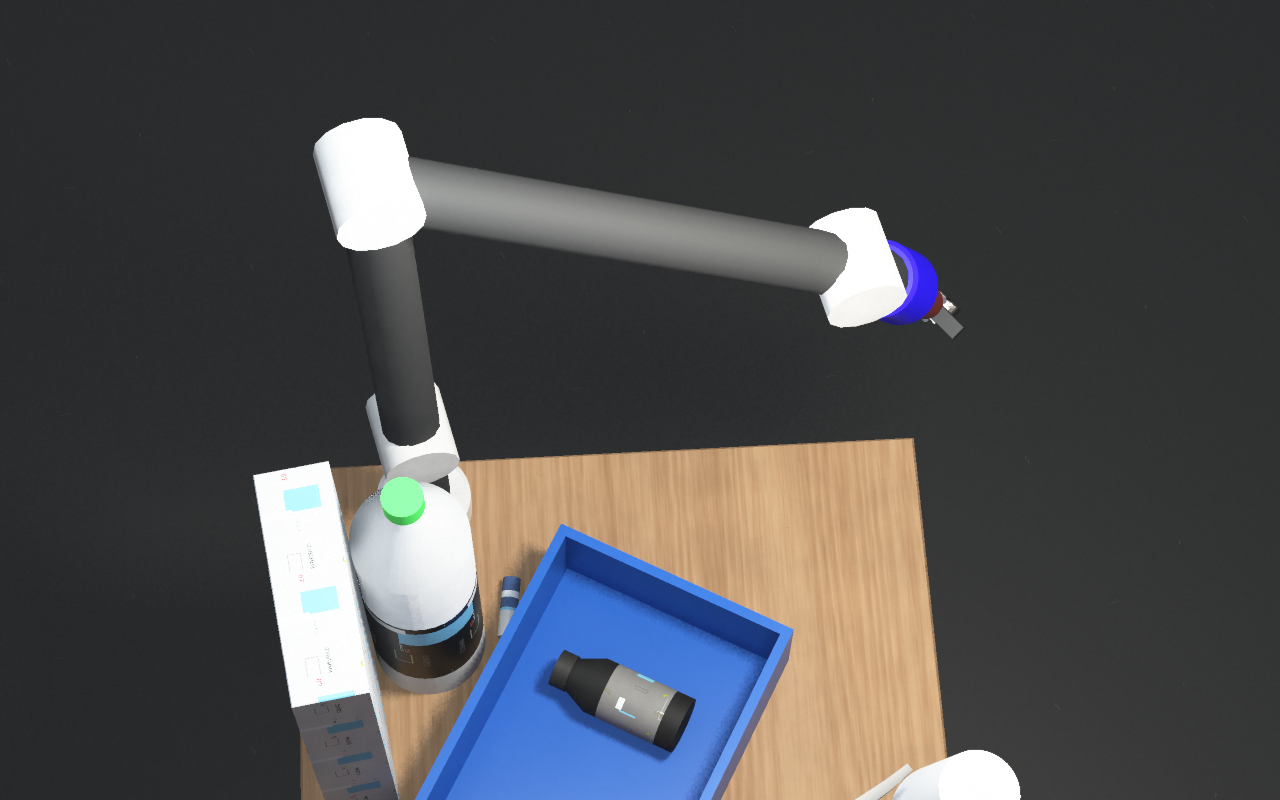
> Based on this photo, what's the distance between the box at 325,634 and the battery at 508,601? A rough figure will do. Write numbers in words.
thirty-four centimetres
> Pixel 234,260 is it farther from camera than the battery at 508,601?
yes
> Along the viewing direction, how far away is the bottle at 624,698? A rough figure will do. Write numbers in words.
two hundred seventeen centimetres
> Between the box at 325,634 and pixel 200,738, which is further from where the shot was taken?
pixel 200,738
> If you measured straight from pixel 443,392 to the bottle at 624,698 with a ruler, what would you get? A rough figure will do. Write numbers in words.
ninety centimetres
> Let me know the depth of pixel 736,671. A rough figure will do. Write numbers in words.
two hundred twenty-two centimetres
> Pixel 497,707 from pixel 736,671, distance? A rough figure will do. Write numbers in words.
nineteen centimetres
